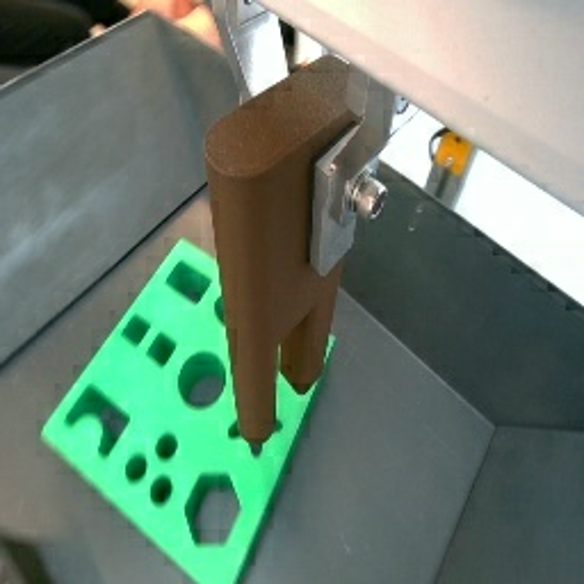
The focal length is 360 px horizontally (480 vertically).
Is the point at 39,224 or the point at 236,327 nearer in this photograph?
the point at 236,327

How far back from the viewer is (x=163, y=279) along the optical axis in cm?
44.9

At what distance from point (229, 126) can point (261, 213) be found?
23 millimetres

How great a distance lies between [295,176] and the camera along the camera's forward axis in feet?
0.368

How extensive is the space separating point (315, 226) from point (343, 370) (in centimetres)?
34.4

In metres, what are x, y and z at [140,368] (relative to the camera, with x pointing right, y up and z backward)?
(-0.162, -0.064, -0.396)

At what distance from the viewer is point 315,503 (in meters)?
0.387

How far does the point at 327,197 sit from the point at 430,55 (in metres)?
0.053

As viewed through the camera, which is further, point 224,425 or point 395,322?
point 395,322

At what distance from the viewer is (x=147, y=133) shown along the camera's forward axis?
54.1 cm

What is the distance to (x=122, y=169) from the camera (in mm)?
520

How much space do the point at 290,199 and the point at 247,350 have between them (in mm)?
57

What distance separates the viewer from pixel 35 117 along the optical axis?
0.467 metres

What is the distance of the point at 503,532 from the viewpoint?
34.5 centimetres

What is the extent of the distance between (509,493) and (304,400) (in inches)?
8.80

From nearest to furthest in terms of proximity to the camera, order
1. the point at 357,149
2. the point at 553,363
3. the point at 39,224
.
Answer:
the point at 357,149, the point at 553,363, the point at 39,224

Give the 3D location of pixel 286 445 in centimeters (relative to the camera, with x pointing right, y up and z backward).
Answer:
(0.1, -11.8, -36.4)

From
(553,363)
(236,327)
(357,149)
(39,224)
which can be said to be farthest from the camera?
(39,224)

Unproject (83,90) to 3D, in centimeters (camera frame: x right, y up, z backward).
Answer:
(-28.5, 21.4, -49.7)

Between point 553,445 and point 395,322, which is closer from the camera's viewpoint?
point 553,445

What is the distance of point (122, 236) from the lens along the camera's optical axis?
51.8cm

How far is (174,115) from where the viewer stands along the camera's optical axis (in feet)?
1.850

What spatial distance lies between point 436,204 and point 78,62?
498mm
